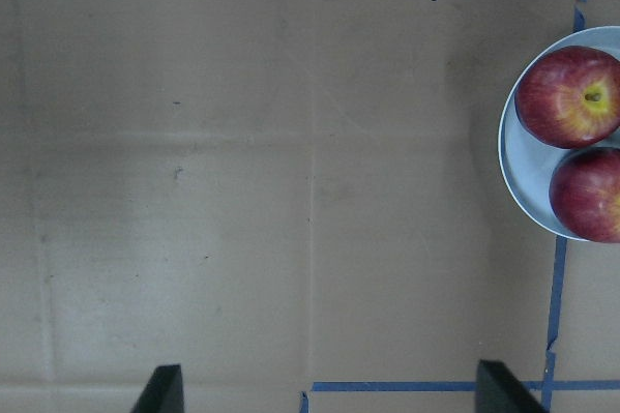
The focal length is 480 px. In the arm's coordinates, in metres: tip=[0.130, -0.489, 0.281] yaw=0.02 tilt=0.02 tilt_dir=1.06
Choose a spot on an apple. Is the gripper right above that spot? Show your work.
Apple: pixel (568, 94)
Spot straight below the gripper: (303, 239)
Offset right in the picture ~ 0.197 m
Offset up in the picture ~ 0.116 m
Picture right, in the arm's axes = (cos(yaw), sin(yaw)) = (cos(0.02), sin(0.02)) = (1.000, 0.020)
Picture up, in the arm's axes = (-sin(yaw), cos(yaw)) = (-0.020, 1.000)
Move = offset right * picture right + offset up * picture up = 0.197 * (1.000, 0.020) + 0.116 * (-0.020, 1.000) = (0.195, 0.120) m
Target = tip + move = (0.130, -0.489) + (0.195, 0.120) = (0.325, -0.369) m
Distance to move = sqrt(0.195**2 + 0.120**2) = 0.229 m
Lined up (within 0.02 m)? 0.229 >= 0.02, so no
